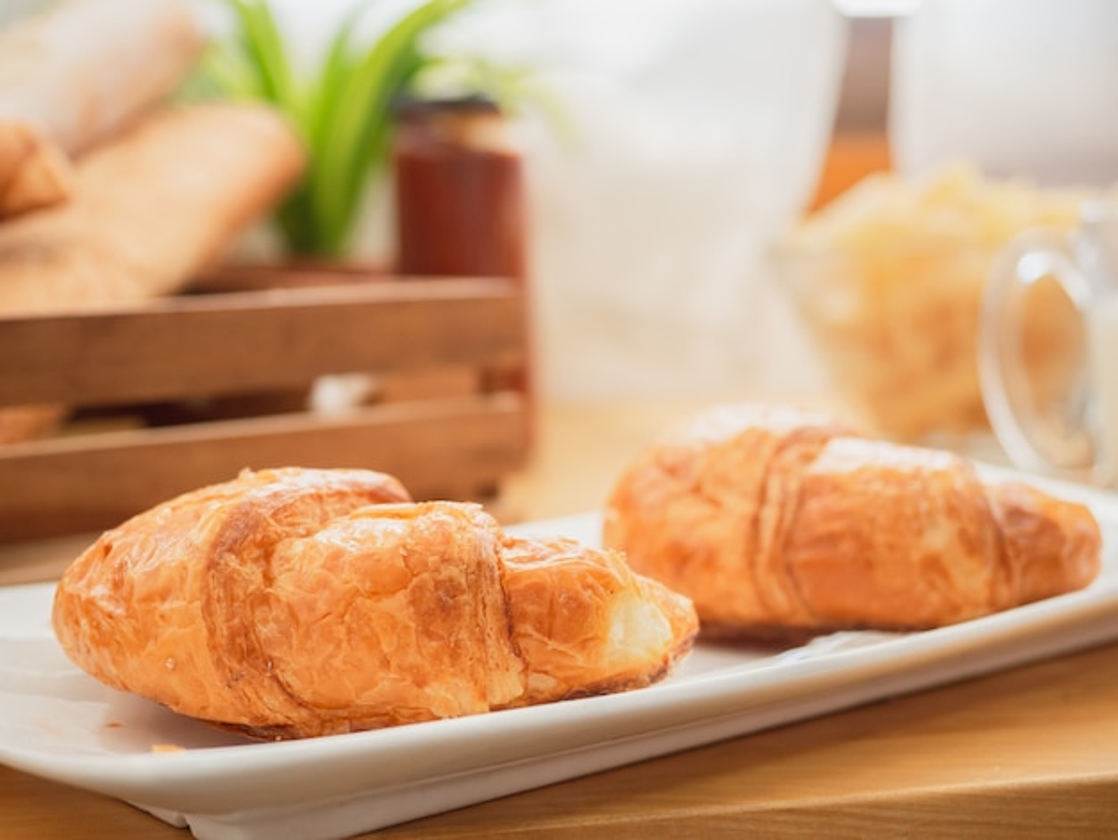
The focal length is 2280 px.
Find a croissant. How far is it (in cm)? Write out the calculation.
Position in the image: (352, 608)
Edges: (58, 597), (695, 624)
Apparent span = sqrt((695 - 58)^2 + (624 - 597)^2) = 638 px
Actual span ≈ 12.5 cm
Distance from the camera = focal length * actual span / apparent span = 2280 * 12.5 / 638 = 44.7 cm
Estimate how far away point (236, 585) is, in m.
0.445
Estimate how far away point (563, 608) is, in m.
0.448
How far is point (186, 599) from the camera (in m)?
0.445
